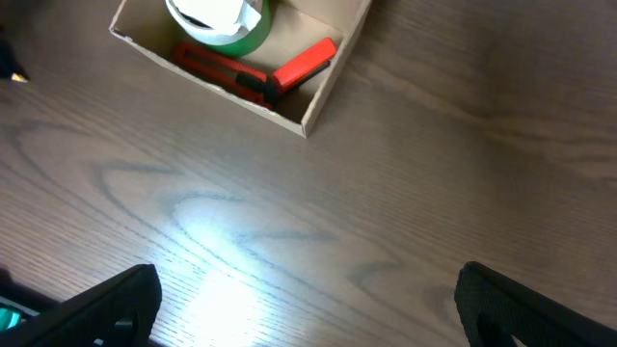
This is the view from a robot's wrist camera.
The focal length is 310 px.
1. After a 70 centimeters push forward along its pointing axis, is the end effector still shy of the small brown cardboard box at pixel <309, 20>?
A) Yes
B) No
B
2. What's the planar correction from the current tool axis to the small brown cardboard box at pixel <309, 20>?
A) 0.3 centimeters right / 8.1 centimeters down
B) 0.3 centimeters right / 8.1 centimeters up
B
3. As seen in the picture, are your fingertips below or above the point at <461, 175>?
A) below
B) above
A
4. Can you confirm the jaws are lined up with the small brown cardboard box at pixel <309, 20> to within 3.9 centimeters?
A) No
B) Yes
A
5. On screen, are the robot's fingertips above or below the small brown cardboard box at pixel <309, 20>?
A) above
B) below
B
